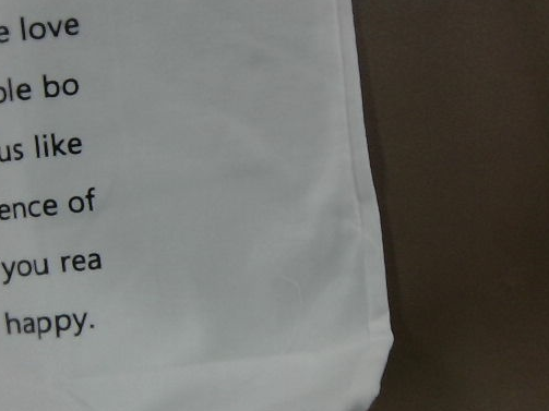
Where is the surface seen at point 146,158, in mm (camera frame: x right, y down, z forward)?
(-48, -18, 192)

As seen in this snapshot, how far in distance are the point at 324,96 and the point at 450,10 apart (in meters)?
0.055

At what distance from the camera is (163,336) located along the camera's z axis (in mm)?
194

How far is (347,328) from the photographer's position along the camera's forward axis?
0.610ft

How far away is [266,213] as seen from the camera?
7.41 inches

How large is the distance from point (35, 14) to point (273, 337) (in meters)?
0.152

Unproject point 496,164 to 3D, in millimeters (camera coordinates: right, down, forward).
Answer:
(80, -15, 181)

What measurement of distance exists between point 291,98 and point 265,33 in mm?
26

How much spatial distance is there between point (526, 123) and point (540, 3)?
0.043 m

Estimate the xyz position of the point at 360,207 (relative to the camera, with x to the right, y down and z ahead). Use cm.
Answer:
(3.2, 0.1, 18.4)

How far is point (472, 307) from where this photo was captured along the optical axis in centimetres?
18.4

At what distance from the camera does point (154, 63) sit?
0.190 meters

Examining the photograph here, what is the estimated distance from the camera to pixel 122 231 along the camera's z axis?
194 millimetres

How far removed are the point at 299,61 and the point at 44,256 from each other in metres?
0.123

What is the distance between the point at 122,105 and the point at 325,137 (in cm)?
7.8

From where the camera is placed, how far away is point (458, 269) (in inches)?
7.24

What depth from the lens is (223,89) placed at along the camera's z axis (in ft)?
0.617

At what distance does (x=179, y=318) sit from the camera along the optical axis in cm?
19.3
